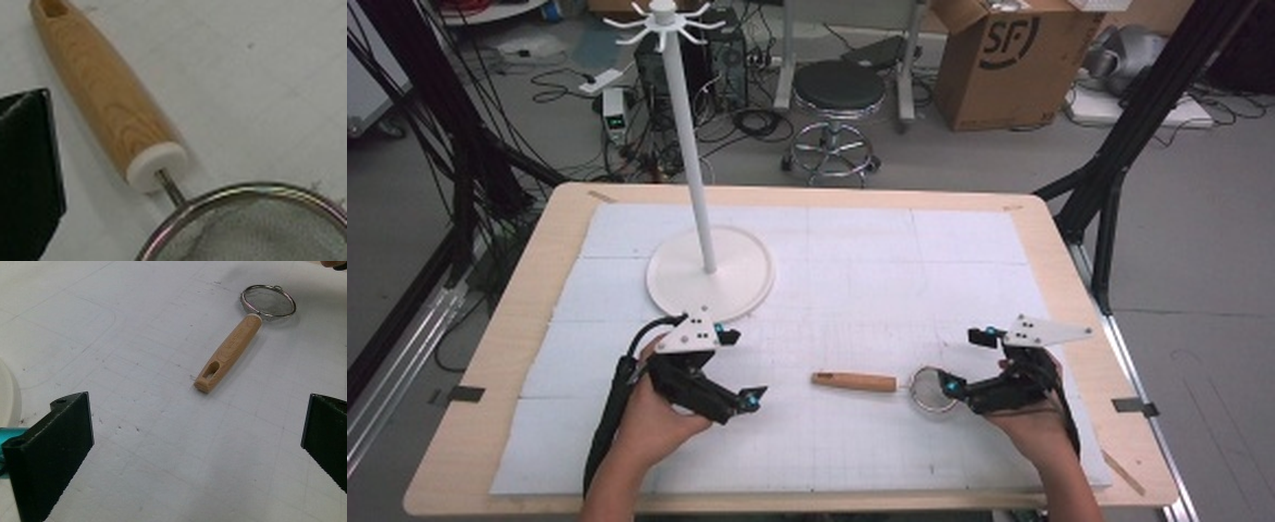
### what is distance of pixel (110, 59) to the camera
20.5 centimeters

### what is distance of pixel (181, 118) to the camera
20.0 centimeters

### what is distance of pixel (259, 1) to the camera
23.0 centimeters

### what is distance of pixel (79, 166) to the camera
19.9 centimeters

